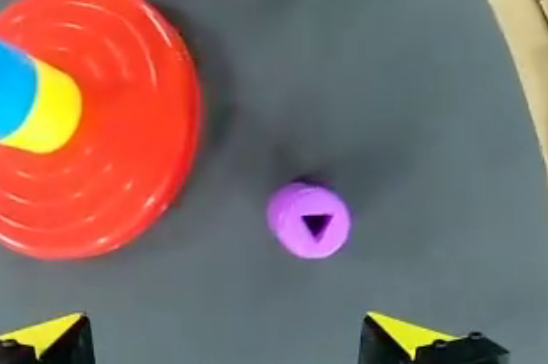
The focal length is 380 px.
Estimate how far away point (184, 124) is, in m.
0.194
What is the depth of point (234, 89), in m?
0.212
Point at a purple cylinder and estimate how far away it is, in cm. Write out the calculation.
Location: (308, 218)
Edges: (283, 246), (335, 193)
Size in the image = sqrt((335 - 283)**2 + (246 - 193)**2) = 74 px
Real size ~ 3.4 cm
Depth = focal length * real size / size in the image = 380 * 3.4 / 74 = 17.5 cm
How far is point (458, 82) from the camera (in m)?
0.209
